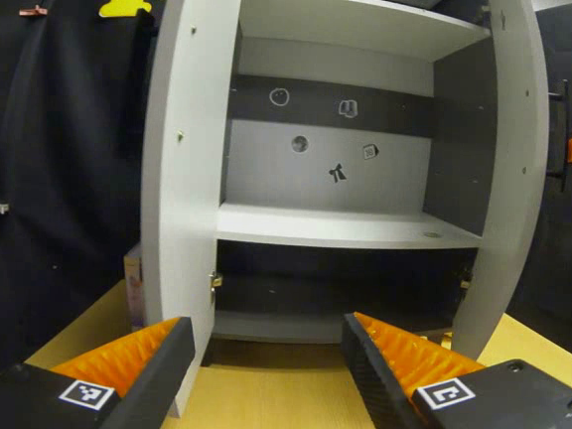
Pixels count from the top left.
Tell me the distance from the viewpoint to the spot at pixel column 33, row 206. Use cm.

81.3 centimetres

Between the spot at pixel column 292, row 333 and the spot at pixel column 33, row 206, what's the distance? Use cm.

92.4 centimetres

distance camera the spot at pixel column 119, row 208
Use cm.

91.9 centimetres

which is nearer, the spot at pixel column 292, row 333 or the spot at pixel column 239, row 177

The spot at pixel column 292, row 333

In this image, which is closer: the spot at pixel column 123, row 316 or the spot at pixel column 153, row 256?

The spot at pixel column 153, row 256

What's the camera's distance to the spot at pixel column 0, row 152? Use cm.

68.5 centimetres

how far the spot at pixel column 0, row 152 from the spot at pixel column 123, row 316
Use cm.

70.4 centimetres

